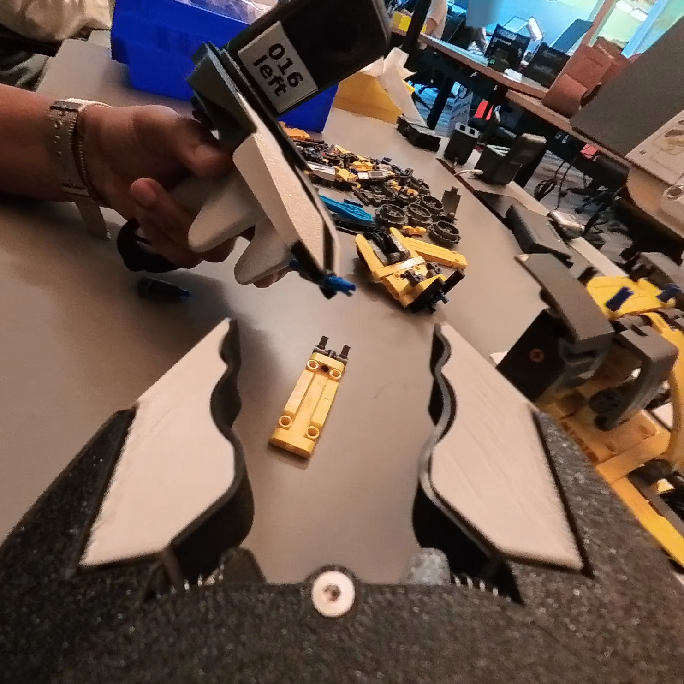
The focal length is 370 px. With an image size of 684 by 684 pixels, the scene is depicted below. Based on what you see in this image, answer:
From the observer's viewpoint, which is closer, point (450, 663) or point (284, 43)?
point (450, 663)

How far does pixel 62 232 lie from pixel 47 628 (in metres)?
0.29

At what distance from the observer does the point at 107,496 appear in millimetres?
68

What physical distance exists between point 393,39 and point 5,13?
11.861ft

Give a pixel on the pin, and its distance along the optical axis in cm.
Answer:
[337, 282], 14.2 cm

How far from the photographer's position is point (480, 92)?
7.684 ft

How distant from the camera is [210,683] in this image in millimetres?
42

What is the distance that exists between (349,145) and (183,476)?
636 millimetres

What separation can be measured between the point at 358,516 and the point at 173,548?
0.14m

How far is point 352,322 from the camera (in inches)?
11.63

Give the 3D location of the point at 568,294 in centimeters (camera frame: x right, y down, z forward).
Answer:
(8.5, -1.8, 14.0)

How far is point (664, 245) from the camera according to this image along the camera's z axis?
68.68 inches

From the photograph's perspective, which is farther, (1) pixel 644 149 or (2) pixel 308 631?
(1) pixel 644 149

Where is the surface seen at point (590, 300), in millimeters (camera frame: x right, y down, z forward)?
(95, -16, 144)

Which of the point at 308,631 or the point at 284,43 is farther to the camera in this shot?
the point at 284,43

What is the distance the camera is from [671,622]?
0.05m

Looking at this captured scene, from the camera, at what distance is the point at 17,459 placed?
15.9 centimetres

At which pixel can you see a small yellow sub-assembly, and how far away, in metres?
[406,269], 0.343 metres

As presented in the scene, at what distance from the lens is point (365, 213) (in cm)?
42.5
